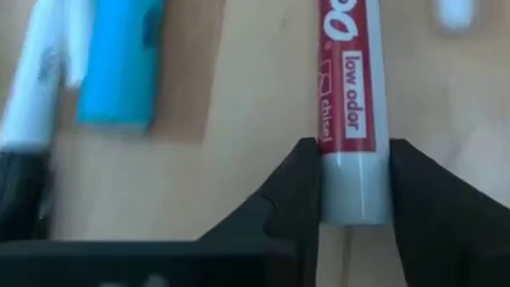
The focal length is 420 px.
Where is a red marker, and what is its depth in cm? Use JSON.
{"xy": [354, 136], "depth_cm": 9.5}
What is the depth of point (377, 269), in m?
0.10
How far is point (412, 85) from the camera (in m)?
0.12
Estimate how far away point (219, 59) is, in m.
0.12
